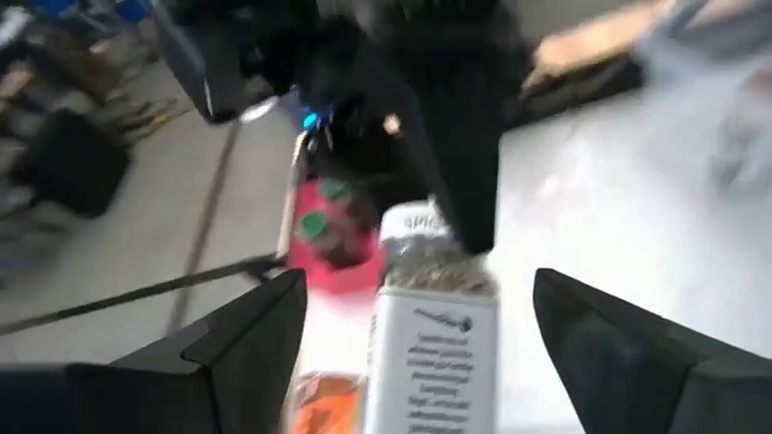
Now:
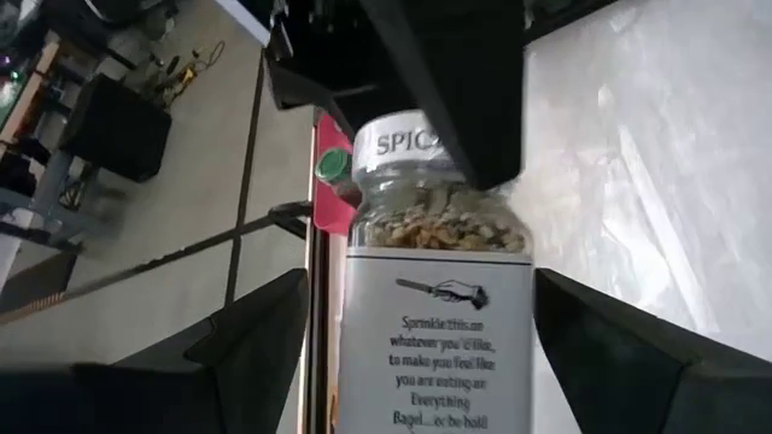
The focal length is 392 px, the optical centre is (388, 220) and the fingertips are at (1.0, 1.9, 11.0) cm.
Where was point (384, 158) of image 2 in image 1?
[407, 232]
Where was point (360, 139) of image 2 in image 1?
[389, 218]
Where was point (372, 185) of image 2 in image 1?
[395, 249]
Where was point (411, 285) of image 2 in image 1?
[424, 314]
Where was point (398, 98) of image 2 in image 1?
[408, 189]
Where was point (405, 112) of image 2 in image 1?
[423, 203]
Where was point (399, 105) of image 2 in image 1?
[411, 193]
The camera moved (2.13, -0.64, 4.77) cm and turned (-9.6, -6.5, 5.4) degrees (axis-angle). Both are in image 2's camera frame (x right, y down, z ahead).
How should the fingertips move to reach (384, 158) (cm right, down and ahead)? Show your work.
Same point in image 1: (407, 232)
Lens distortion: small
With the camera's turn undone = (407, 232) rotated by (9.6, 6.5, -5.4) degrees = (450, 162)
Disparity in x = 450 - 384 = 66 px
Pixels from centre = 450 - 388 = 62 px
Depth = (focal length * move right - pixels from centre * move ahead) / disparity = (392 * 2.13 - 62 * 4.77) / 66 = (834.96 - 295.74) / 66 = 539.22 / 66 = 8.2 cm
Right of the camera = (x - centre x) * depth / focal length = (384 - 388) * 8.2 / 392 = -0.1 cm
Down from the camera = (y - centre y) * depth / focal length = (158 - 220) * 8.2 / 392 = -1.3 cm
From the fingertips = (right, down, depth) - fingertips = (-0.1, -1.3, 8.2) - (1.0, 1.9, 11.0) = (-1.1, -3.2, -2.8) cm
Between the fingers? no
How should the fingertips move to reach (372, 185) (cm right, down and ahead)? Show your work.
Same point in image 1: (395, 249)
Lens distortion: small
With the camera's turn undone = (395, 249) rotated by (9.6, 6.5, -5.4) degrees = (439, 180)
Disparity in x = 439 - 372 = 67 px
Pixels from centre = 439 - 388 = 51 px
Depth = (focal length * move right - pixels from centre * move ahead) / disparity = (392 * 2.13 - 51 * 4.77) / 67 = (834.96 - 243.27) / 67 = 591.69 / 67 = 8.8 cm
Right of the camera = (x - centre x) * depth / focal length = (372 - 388) * 8.8 / 392 = -0.4 cm
Down from the camera = (y - centre y) * depth / focal length = (185 - 220) * 8.8 / 392 = -0.8 cm
From the fingertips = (right, down, depth) - fingertips = (-0.4, -0.8, 8.8) - (1.0, 1.9, 11.0) = (-1.4, -2.7, -2.2) cm
Between the fingers? no
